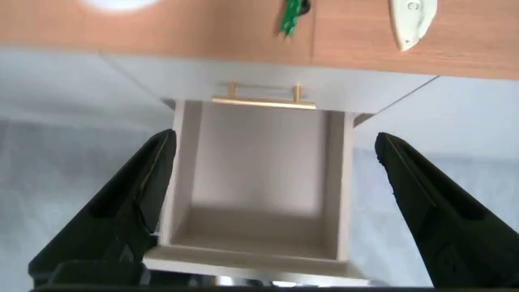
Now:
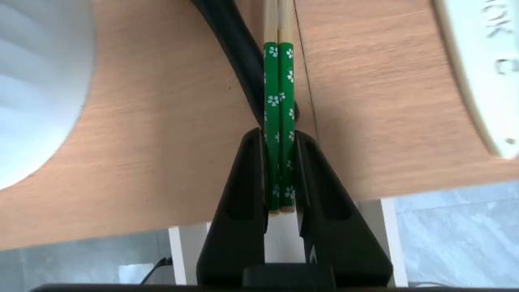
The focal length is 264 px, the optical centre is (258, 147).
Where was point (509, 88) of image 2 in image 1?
[413, 16]
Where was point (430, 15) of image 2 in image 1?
out of view
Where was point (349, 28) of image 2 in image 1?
out of view
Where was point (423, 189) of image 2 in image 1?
[360, 61]
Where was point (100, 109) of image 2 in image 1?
out of view
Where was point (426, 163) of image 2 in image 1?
[365, 49]
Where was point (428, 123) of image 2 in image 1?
[370, 29]
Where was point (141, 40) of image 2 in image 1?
out of view
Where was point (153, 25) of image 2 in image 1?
out of view
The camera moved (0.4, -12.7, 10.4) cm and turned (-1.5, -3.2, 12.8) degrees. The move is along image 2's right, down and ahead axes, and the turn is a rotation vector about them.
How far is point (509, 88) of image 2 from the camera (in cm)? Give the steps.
Match in image 1: (413, 16)
Lens distortion: small
With the camera's turn undone = (413, 16) rotated by (1.5, 3.2, -12.8) degrees = (400, -32)
Parallax in y = -32 - 88 = -120 px
Pixels from centre = -32 - 147 = -179 px
Depth = (focal length * move down - pixels from centre * move ahead) / parallax = (264 * (-12.7) - (-179) * 10.4) / (-120) = (-3352.8 - (-1861.6)) / (-120) = -1491.2 / (-120) = 12.4 cm
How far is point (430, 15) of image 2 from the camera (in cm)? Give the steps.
Match in image 1: out of view, so can't triangulate
Depth by eye ≈ 13.6 cm
